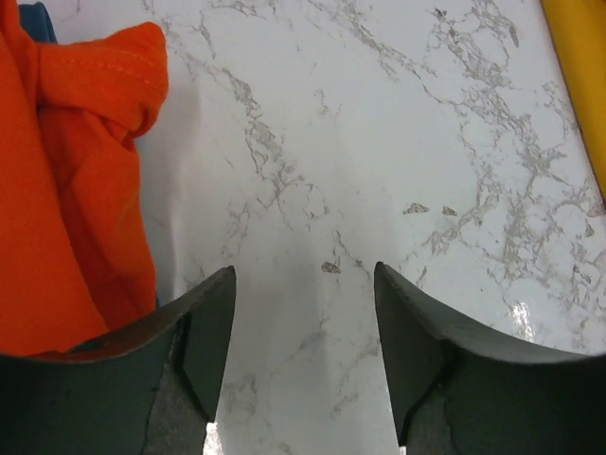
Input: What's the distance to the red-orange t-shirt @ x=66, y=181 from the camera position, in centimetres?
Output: 13.8 cm
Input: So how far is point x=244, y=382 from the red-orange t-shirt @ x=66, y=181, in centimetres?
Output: 11.6 cm
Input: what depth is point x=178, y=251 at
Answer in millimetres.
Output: 191 mm
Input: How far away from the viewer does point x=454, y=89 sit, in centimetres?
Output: 24.4 cm
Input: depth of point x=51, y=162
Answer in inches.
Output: 5.5 in
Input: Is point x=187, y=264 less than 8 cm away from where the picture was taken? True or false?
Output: false
